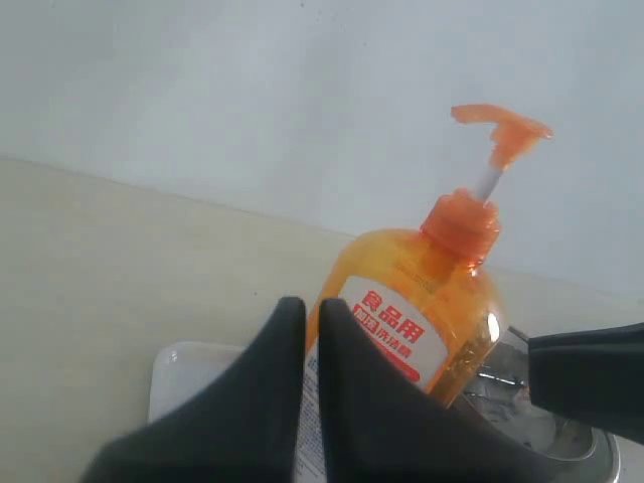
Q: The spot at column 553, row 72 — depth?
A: roughly 66.2 centimetres
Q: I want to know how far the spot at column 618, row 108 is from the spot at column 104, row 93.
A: roughly 68.6 centimetres
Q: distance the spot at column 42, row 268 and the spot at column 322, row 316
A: roughly 44.8 centimetres
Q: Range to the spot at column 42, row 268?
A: roughly 46.8 centimetres
